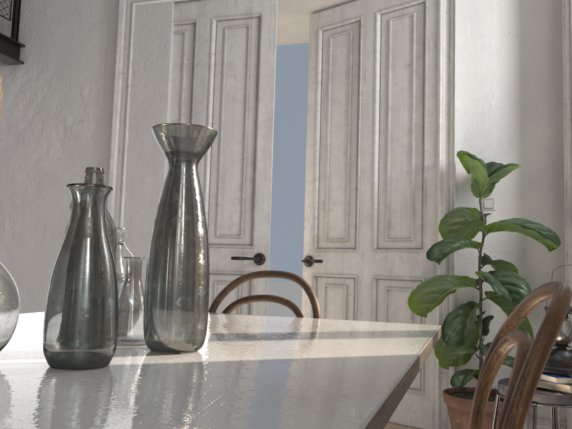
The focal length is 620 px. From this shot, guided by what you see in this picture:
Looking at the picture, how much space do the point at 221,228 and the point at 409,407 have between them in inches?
65.4

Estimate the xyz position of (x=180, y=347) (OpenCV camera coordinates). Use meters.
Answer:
(-0.17, 0.22, 1.01)

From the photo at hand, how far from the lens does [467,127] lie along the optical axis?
374 centimetres

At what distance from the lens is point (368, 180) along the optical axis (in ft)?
13.4

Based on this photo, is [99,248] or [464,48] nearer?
[99,248]

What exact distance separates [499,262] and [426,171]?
75 cm

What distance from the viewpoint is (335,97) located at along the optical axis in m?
4.36

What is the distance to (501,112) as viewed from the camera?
12.1 feet

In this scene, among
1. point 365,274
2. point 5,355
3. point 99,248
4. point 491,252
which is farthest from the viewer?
point 365,274

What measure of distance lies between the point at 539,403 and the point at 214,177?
2647 mm

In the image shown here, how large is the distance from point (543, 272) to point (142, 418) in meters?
3.37

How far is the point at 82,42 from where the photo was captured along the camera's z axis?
4.63 meters

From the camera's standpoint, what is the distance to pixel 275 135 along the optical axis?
1780 inches

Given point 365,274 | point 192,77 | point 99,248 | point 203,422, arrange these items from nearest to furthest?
1. point 203,422
2. point 99,248
3. point 365,274
4. point 192,77

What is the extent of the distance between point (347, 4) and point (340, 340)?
352cm

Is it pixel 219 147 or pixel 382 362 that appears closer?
pixel 382 362

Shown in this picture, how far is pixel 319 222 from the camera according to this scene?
14.3 feet

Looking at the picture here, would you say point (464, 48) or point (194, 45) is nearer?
point (464, 48)

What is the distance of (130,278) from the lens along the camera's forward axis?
3.69ft

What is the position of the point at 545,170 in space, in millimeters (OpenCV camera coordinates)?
(1498, -252, 3587)

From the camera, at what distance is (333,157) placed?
14.2 ft

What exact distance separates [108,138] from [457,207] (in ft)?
8.28

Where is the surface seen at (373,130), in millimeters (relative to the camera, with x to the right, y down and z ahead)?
(579, -558, 4110)
